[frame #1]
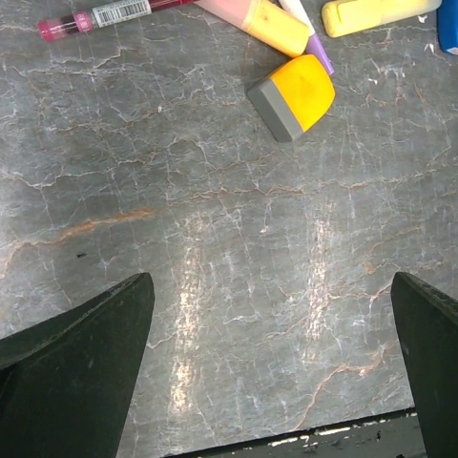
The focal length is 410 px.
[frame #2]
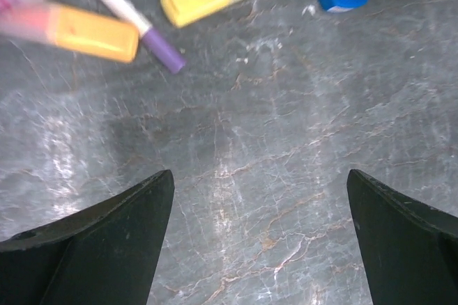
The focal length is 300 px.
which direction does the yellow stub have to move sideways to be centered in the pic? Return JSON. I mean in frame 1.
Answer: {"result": "left"}
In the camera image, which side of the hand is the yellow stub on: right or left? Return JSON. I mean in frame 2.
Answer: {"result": "left"}
